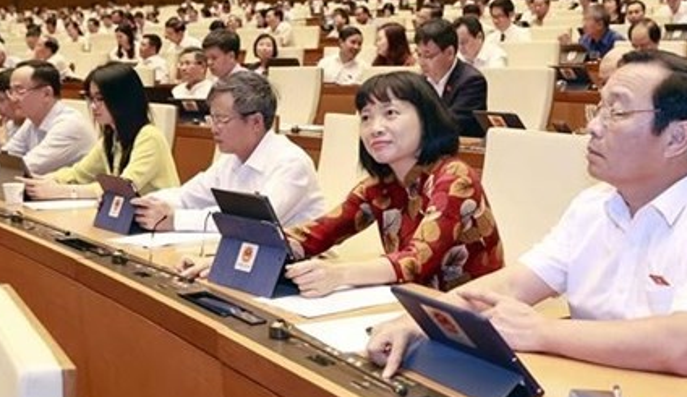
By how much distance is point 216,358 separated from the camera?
1.54 meters

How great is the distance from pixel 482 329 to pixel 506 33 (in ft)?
23.0

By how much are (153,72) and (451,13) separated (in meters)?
4.91

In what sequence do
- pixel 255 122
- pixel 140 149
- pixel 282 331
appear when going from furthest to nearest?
pixel 140 149 → pixel 255 122 → pixel 282 331

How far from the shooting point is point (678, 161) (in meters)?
1.47

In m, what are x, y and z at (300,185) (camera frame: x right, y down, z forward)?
(-0.12, -0.04, 2.49)

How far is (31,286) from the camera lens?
7.61ft

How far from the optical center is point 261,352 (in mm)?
1390

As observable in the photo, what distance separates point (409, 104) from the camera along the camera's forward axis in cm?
197

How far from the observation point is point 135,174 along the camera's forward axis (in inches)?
119

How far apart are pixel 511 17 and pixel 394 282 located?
6424 mm

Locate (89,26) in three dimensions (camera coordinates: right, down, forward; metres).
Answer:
(-3.35, -2.27, 12.15)

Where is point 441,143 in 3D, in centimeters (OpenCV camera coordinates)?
(21, -12, 199)

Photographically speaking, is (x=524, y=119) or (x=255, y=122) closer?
(x=255, y=122)

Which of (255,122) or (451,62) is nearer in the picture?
(255,122)

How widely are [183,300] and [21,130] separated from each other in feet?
8.02

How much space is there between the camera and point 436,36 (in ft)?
12.7

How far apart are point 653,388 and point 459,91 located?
2.72 meters

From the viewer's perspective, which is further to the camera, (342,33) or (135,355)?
(342,33)

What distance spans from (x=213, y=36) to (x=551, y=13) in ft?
20.7

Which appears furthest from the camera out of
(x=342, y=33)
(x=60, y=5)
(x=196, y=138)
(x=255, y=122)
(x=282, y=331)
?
(x=60, y=5)

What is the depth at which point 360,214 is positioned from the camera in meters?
2.16

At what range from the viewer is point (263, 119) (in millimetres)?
2545
